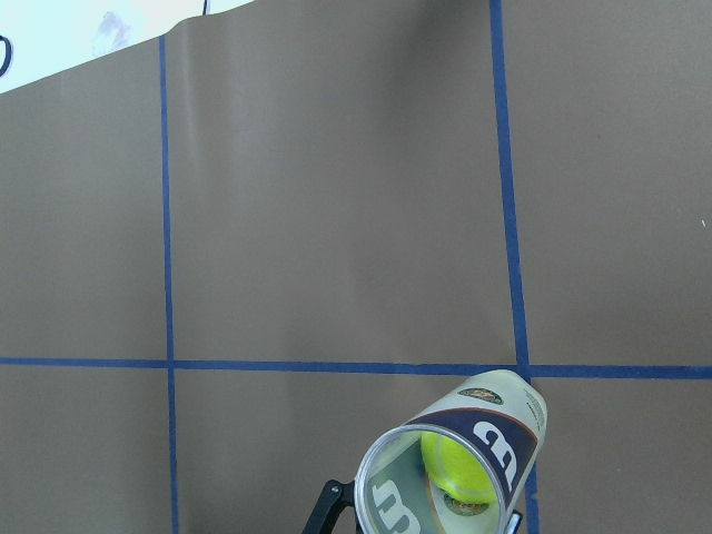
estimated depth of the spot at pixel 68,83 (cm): 70.5
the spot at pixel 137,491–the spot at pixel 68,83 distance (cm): 54.7
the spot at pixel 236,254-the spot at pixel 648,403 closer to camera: spot at pixel 648,403
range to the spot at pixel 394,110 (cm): 49.1
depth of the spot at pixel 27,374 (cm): 72.4
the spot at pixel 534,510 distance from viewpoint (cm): 42.3
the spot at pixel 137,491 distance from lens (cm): 62.1
